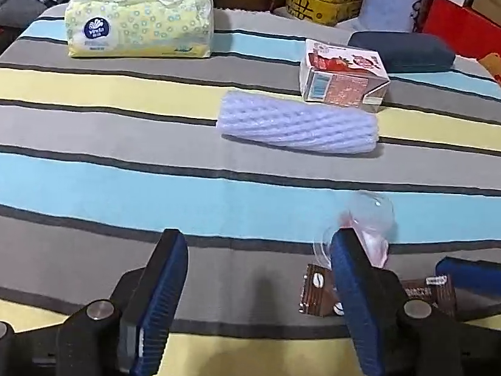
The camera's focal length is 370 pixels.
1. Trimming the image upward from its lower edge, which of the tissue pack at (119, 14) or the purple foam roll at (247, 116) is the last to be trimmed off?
the tissue pack
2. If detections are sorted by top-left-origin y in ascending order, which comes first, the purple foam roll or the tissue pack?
the tissue pack
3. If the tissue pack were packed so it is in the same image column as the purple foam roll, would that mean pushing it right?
yes
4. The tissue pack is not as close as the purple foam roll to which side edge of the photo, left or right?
right
